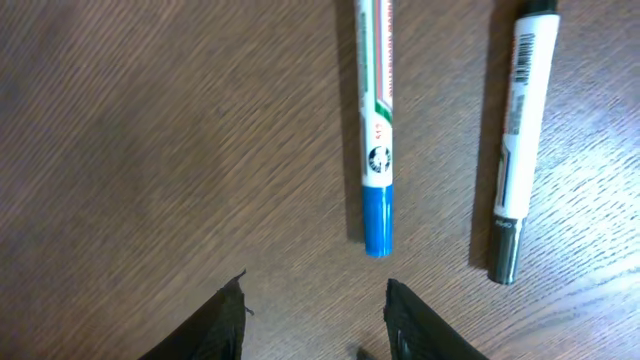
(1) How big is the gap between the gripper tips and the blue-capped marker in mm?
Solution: approx. 88 millimeters
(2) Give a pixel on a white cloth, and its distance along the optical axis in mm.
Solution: not visible
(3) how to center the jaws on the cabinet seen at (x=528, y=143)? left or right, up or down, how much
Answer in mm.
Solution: cabinet not visible
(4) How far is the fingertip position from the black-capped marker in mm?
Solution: approx. 126 millimeters
